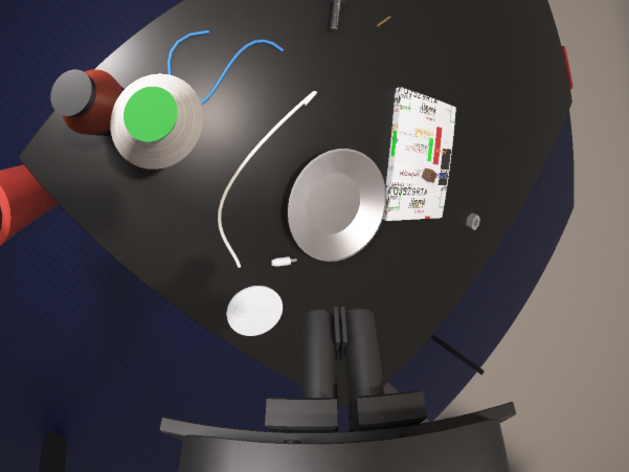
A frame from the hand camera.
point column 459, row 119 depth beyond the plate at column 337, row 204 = 3.1 inches.
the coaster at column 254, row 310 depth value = 16.0 inches.
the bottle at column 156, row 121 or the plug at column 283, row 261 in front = The bottle.
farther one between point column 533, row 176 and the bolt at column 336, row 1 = Point column 533, row 176.
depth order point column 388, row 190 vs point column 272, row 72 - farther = Point column 388, row 190.
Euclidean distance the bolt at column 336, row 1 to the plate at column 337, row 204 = 11.6 inches.
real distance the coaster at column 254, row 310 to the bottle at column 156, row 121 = 12.8 inches.
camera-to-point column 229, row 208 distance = 13.8 inches.
